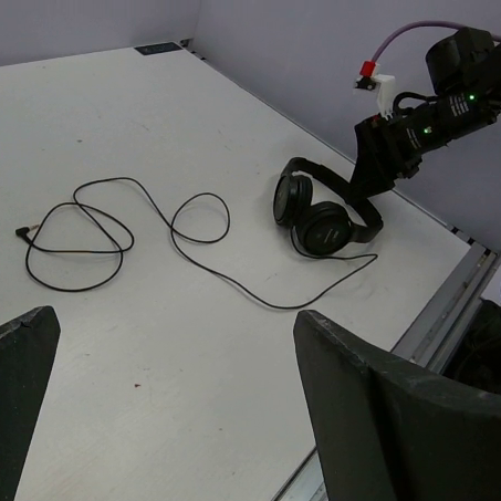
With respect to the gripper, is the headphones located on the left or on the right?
right
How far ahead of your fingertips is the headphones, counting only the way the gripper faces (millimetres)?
305
